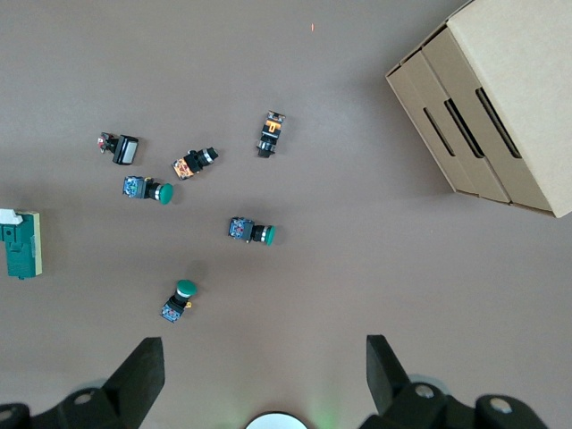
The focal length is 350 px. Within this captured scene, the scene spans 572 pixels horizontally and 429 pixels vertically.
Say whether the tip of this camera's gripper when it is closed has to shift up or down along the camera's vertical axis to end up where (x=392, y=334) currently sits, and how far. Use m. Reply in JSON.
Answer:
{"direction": "down", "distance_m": 0.172}

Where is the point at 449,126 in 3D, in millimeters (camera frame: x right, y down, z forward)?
(224, -125, 479)

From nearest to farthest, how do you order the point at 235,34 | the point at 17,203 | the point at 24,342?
1. the point at 235,34
2. the point at 17,203
3. the point at 24,342

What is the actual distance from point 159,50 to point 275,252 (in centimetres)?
40.8

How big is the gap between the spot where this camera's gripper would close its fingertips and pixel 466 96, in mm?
369

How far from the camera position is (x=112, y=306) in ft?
2.22

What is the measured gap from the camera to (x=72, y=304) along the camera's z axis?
0.68m

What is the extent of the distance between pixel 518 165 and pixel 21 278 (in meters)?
0.81

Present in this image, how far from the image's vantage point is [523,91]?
35.0 cm

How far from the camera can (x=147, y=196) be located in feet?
2.00

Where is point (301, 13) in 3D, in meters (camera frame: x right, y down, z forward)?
(0.022, -0.336, 0.571)

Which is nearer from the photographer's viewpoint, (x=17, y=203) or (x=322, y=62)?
(x=322, y=62)

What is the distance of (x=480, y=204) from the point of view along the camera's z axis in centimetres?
62.0

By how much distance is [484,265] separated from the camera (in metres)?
0.64

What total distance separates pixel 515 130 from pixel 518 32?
0.09 metres

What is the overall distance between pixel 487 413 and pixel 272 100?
57.2 centimetres

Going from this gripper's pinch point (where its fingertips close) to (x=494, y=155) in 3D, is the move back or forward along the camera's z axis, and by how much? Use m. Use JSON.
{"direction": "forward", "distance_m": 0.249}

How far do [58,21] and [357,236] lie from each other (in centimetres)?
63.8

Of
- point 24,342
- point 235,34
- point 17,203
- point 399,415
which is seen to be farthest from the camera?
point 24,342

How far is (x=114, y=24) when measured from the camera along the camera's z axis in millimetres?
582

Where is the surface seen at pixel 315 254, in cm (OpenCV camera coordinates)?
(5.2, 7.1, 64.6)

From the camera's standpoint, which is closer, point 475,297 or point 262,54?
point 262,54

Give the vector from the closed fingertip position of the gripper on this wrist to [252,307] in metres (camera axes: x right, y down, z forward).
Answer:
(-0.058, 0.118, 0.505)

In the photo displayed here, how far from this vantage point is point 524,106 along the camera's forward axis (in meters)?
0.35

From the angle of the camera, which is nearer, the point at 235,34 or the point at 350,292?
the point at 235,34

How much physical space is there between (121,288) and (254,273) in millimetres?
261

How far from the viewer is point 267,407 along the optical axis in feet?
2.32
